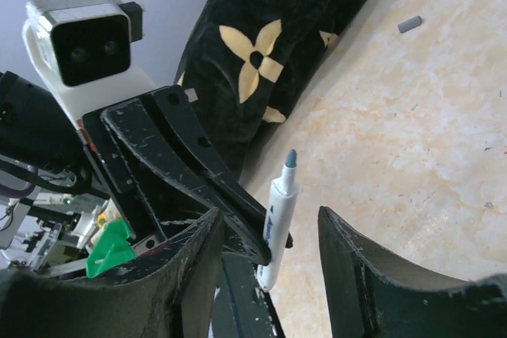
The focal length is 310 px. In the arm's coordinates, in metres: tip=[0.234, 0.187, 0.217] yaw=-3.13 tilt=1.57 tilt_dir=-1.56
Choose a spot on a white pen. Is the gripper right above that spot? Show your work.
White pen: at (284, 184)
Spot straight below the gripper: (271, 213)
Offset right in the image ≈ 0.022 m
Offset up in the image ≈ -0.001 m
Image right, in the arm's axes = (cos(yaw), sin(yaw)) = (cos(-3.13), sin(-3.13)) = (-1.000, -0.012)
Image up, in the arm's axes = (-sin(yaw), cos(yaw)) = (0.012, -1.000)
Move = offset right × image right + offset up × image up = 0.022 × (-1.000, -0.012) + (-0.001) × (0.012, -1.000) = (-0.022, 0.001) m
Goal = tip + move = (0.234, 0.187) + (-0.022, 0.001) = (0.212, 0.188) m
Length of the move = √((-0.022)² + 0.001²) = 0.022 m
Lined up (within 0.02 m)? 0.022 ≥ 0.02, so no
